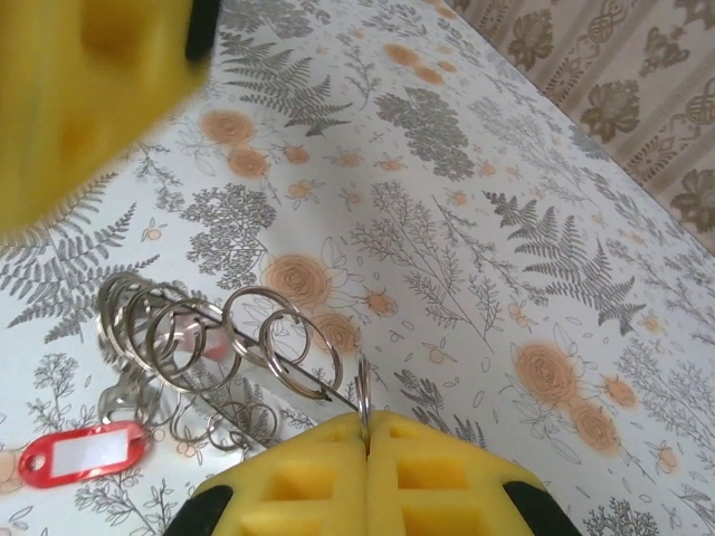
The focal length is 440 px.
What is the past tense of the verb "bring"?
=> The past tense of "bring" is "brought".
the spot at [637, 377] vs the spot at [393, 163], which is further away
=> The spot at [393, 163].
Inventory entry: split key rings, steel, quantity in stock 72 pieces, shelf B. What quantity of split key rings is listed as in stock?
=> The listed quantity is 72 pieces.
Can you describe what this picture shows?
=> Several metal rings and a red tag are seen above a white cloth with a fern and flower pattern, with yellow gripper fingers closed around a ring at the bottom.
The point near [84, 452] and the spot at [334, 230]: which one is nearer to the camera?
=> The point near [84, 452].
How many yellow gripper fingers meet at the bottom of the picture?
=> There are two.
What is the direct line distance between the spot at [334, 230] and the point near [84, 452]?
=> 189 millimeters.
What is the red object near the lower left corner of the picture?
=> It is a red plastic tag with a white label.
